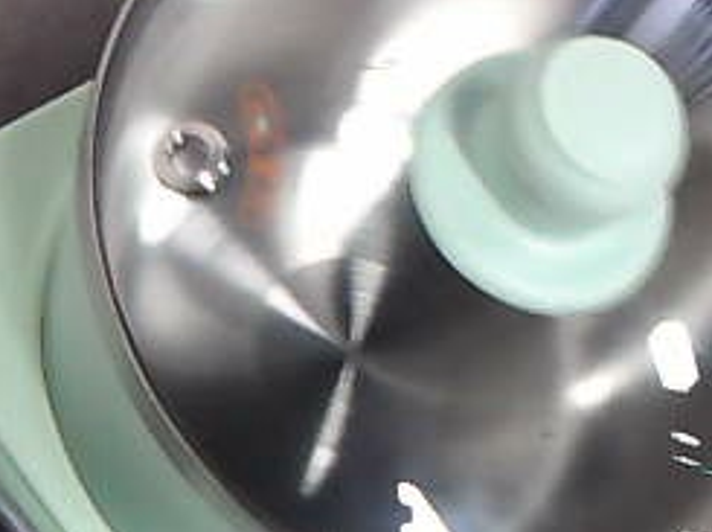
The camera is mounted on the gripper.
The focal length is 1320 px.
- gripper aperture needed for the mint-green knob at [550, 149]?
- 4.4 cm
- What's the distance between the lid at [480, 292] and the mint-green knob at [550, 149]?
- 3.0 cm
